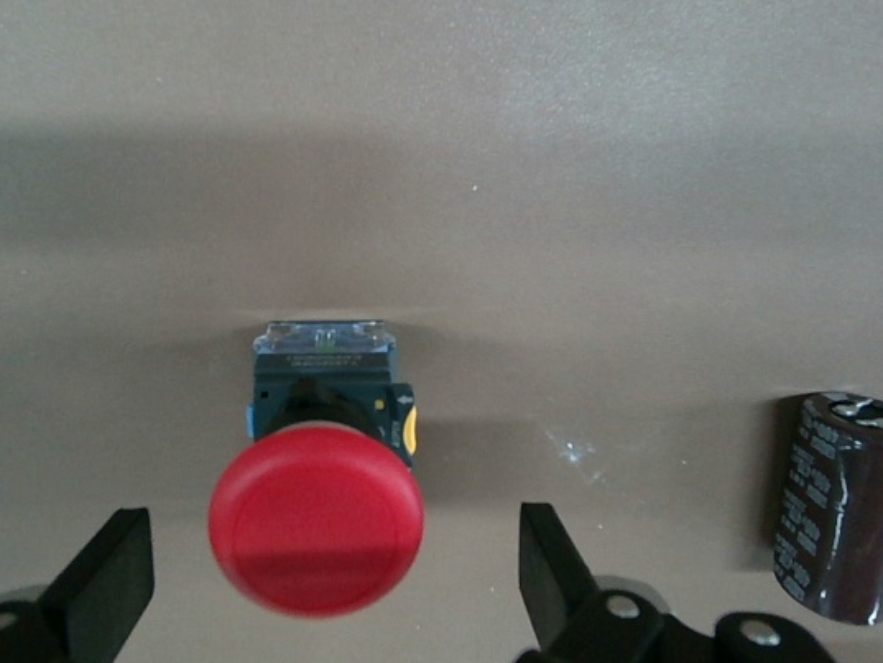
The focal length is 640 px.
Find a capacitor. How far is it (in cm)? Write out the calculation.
Position in the image: (839, 512)
Edges: (836, 392), (836, 619)
Apparent span = 619 - 392 = 227 px
True span ≈ 6.6 cm
Distance from the camera = focal length * true span / apparent span = 640 * 6.6 / 227 = 18.6 cm
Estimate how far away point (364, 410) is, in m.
0.14
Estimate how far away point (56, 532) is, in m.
0.20
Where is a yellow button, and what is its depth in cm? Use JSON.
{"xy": [411, 420], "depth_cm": 15.1}
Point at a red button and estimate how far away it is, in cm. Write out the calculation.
Position in the image: (316, 512)
Edges: (209, 521), (423, 521)
Apparent span = 423 - 209 = 214 px
True span ≈ 3.8 cm
Distance from the camera = focal length * true span / apparent span = 640 * 3.8 / 214 = 11.4 cm
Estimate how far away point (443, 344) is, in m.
0.18
